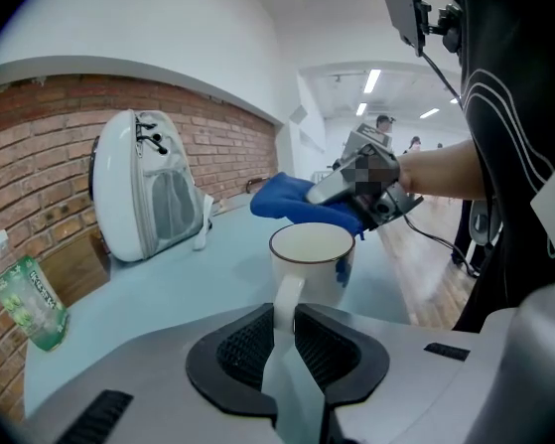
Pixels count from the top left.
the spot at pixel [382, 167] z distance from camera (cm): 17.2
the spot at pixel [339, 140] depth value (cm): 464.4
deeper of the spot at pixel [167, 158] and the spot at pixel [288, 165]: spot at pixel [288, 165]
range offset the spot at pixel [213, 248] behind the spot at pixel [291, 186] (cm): 13.5
